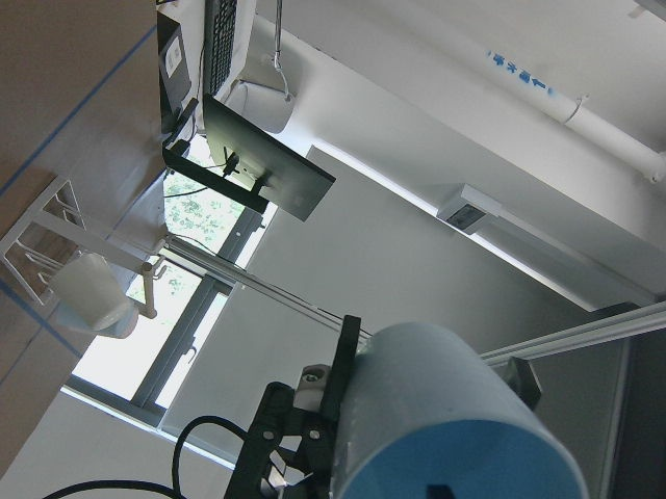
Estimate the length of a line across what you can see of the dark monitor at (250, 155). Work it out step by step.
True size ≈ 31.5 cm
Edges: (205, 126), (319, 201)
Apparent size = √((319 - 205)² + (201 - 126)²) = 136 px
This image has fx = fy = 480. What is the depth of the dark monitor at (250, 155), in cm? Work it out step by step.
Depth = focal length × true size / apparent size = 480 × 31.5 / 136 = 111.2 cm
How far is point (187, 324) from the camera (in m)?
2.637
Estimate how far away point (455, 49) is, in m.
2.335
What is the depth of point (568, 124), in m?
2.411
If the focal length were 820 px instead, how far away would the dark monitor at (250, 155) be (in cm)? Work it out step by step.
Depth = focal length × true size / apparent size = 820 × 31.5 / 136 = 189.9 cm
